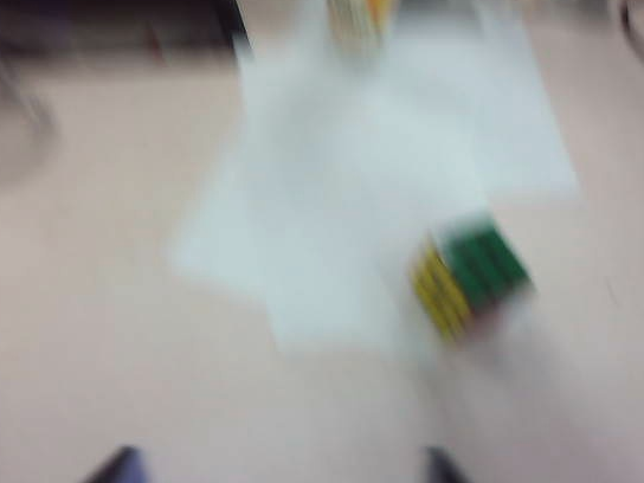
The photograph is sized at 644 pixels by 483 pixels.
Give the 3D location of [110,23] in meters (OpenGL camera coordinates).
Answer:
(-0.210, 0.217, -0.541)

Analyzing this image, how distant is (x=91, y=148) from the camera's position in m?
0.458

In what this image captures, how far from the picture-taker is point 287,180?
0.472m

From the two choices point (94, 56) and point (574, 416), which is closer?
point (574, 416)

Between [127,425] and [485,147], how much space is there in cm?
40.3

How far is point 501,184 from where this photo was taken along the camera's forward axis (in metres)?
0.510

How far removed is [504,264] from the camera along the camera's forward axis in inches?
14.95

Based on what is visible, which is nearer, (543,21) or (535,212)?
(535,212)

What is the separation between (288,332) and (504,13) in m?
0.502

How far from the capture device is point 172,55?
1.744 feet

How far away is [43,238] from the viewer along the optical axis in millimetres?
408

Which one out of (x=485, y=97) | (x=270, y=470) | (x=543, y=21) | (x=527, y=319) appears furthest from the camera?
(x=543, y=21)

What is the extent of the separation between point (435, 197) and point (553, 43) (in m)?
0.310

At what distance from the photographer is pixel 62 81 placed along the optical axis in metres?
0.491

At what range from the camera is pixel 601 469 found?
0.377 metres

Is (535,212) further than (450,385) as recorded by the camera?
Yes

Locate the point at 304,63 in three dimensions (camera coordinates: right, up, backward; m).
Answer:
(-0.018, 0.185, -0.557)

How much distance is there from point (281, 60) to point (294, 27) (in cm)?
5.7

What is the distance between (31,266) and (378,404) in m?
0.268

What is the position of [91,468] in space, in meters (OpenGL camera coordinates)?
(-0.140, -0.138, -0.333)

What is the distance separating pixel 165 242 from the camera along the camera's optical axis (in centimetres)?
42.2

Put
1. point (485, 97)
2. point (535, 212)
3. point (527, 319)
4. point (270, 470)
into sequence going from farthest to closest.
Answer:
point (485, 97)
point (535, 212)
point (527, 319)
point (270, 470)

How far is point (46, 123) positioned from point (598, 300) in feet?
1.617
